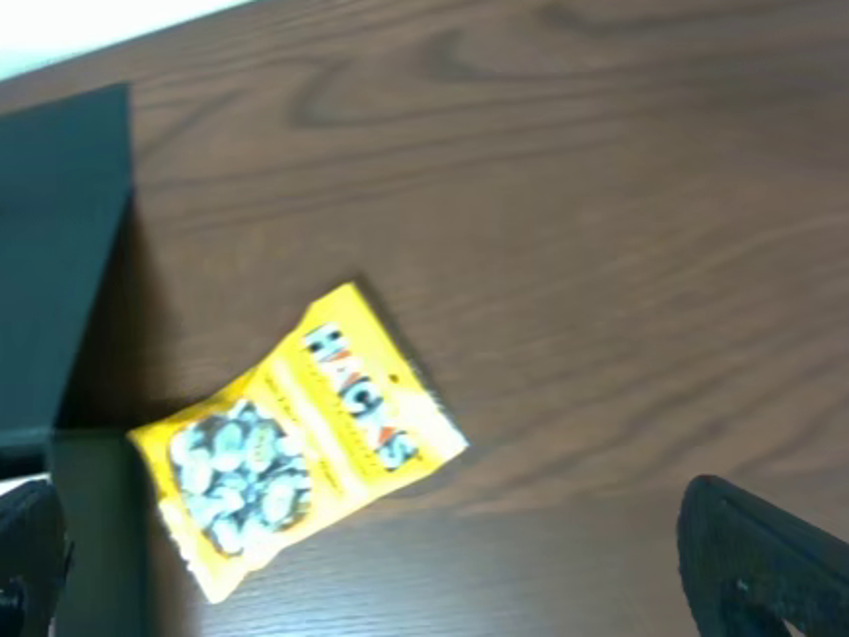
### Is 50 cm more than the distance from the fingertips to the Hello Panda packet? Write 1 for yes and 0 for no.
1

